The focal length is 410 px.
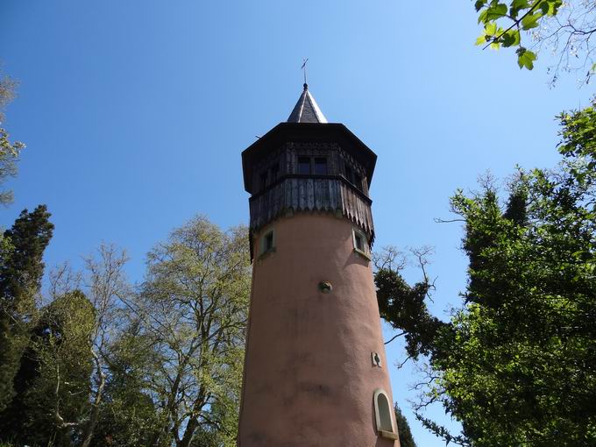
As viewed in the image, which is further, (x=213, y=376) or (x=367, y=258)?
(x=213, y=376)

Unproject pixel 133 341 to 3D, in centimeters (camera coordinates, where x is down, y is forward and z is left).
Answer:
(544, 1894, 758)

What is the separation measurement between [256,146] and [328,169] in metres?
3.55

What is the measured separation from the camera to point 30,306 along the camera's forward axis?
81.6ft

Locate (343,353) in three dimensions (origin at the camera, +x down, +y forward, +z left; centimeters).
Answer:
(356, 1123, -123)

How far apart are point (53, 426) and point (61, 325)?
20.9 ft

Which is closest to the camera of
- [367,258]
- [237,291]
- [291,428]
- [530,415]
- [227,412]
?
[530,415]

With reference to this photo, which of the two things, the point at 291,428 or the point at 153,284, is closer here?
the point at 291,428

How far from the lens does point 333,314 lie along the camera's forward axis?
39.1 feet

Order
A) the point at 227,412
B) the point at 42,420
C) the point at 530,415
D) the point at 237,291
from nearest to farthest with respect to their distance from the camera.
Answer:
the point at 530,415 < the point at 227,412 < the point at 237,291 < the point at 42,420

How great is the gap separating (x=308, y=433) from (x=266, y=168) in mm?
9867

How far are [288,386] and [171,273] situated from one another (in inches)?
481

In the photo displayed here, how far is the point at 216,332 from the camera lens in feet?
66.9

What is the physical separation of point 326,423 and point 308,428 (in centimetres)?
44

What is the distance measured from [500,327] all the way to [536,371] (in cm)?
108

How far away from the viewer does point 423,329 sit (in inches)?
775

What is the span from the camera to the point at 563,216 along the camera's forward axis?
8672mm

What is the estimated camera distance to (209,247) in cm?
2302

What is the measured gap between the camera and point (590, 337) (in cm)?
760

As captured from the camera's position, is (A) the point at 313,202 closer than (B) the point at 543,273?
No

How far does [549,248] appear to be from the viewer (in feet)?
27.8

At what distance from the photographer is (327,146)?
631 inches

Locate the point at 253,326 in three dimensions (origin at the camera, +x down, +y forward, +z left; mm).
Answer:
(3211, 12805, 1380)
